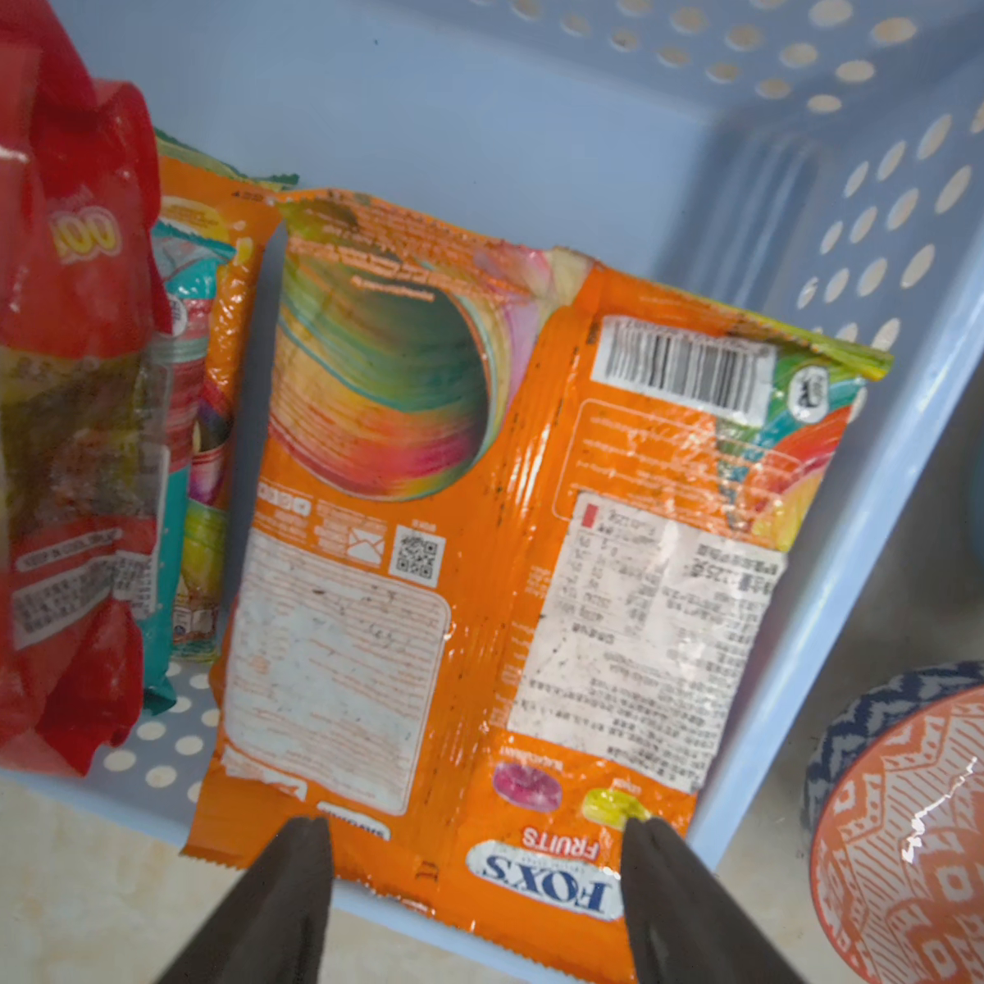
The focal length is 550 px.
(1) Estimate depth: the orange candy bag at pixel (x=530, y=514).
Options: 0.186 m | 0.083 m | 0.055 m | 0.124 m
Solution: 0.124 m
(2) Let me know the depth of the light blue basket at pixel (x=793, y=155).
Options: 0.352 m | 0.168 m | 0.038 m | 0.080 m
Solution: 0.168 m
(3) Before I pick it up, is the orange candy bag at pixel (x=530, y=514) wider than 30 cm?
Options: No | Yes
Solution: No
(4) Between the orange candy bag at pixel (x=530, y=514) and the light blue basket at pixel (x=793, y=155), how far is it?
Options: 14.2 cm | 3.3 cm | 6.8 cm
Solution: 14.2 cm
